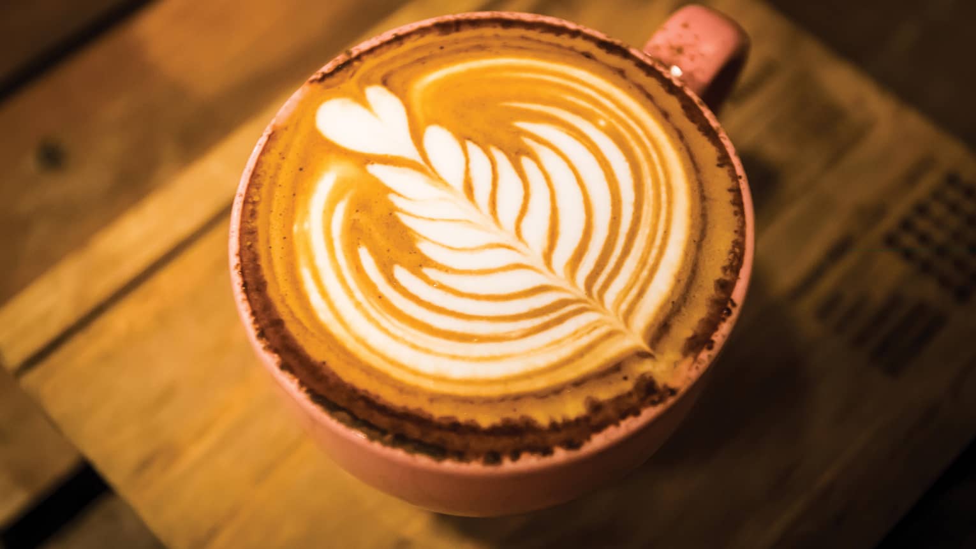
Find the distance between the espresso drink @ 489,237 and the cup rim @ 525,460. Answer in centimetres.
4.6
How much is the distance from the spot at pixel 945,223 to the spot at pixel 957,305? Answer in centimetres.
2.2
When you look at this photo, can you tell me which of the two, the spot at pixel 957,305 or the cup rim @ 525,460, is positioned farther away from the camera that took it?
spot at pixel 957,305
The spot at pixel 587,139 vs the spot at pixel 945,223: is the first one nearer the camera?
Yes.
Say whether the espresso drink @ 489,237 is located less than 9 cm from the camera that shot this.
No.
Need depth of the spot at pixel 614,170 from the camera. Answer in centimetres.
21.7
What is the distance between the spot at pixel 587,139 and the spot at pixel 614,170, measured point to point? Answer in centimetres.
0.9
